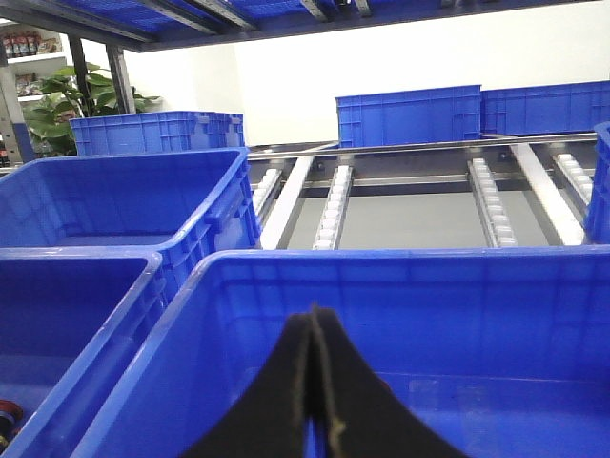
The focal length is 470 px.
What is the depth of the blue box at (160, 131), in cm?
168.7
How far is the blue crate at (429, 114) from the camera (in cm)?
133.9
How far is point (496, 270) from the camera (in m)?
0.432
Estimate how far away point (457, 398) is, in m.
0.482
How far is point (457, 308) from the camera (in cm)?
46.1
